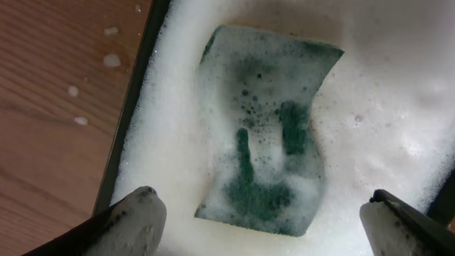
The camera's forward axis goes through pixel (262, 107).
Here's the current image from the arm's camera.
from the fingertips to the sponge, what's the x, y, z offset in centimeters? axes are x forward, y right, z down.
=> (7.0, 0.3, -0.6)
